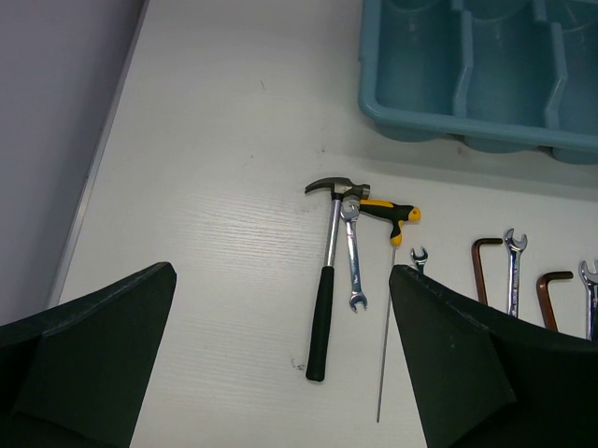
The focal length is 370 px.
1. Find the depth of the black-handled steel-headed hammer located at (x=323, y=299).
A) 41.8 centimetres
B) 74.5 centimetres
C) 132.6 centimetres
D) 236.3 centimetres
A
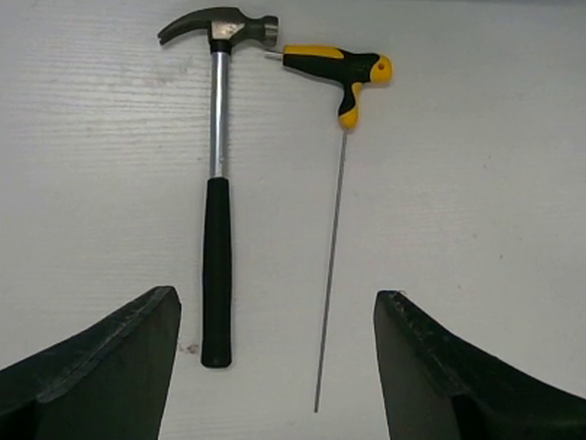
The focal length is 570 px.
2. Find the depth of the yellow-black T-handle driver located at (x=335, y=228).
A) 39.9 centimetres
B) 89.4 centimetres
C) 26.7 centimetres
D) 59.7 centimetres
A
